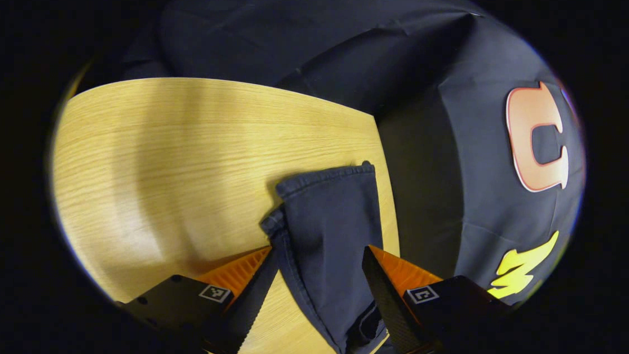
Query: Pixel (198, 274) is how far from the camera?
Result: 0.084 m.
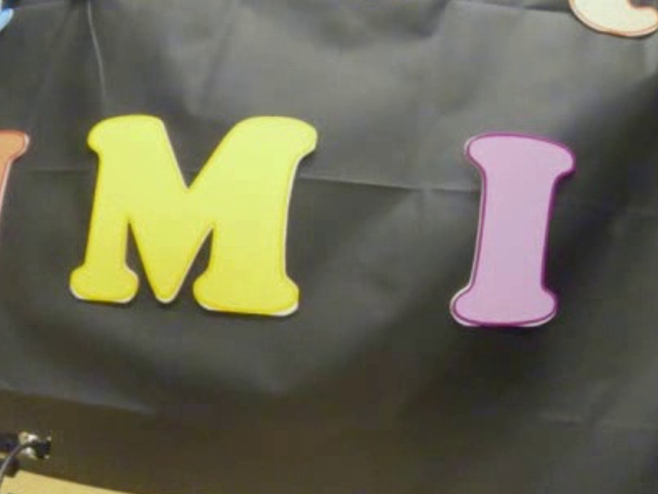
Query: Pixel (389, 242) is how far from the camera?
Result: 0.735 m.
